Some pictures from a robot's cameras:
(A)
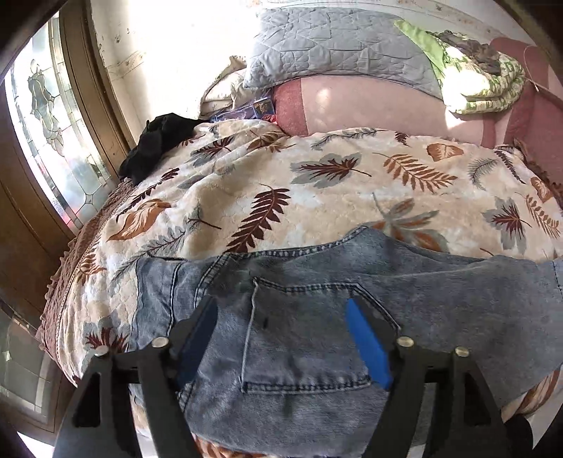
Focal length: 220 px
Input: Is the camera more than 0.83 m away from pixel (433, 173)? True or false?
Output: false
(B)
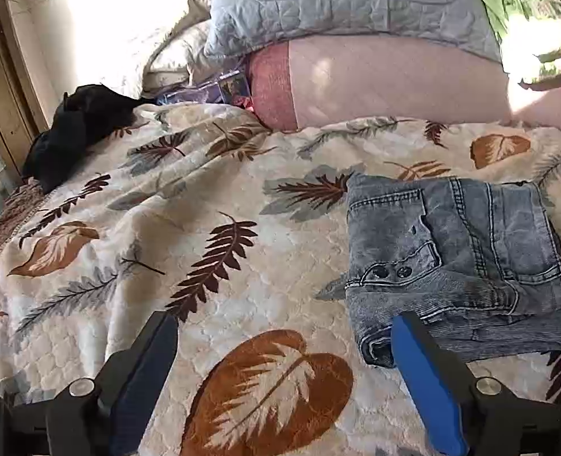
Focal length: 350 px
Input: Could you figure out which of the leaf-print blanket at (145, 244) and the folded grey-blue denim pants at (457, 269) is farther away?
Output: the leaf-print blanket
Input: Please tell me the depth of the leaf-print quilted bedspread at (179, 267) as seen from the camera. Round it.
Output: 0.40 m
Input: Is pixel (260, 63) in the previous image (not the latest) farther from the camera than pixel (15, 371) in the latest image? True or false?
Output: true
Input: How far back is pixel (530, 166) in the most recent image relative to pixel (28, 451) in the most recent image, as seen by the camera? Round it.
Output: 0.40 m
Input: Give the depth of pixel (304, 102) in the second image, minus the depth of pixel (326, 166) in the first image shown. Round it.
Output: 0.27 m
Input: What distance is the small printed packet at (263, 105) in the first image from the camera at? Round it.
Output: 0.57 m
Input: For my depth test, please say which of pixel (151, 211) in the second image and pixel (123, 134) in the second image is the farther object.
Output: pixel (123, 134) in the second image
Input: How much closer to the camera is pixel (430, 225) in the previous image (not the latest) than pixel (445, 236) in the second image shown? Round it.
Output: 0.05 m
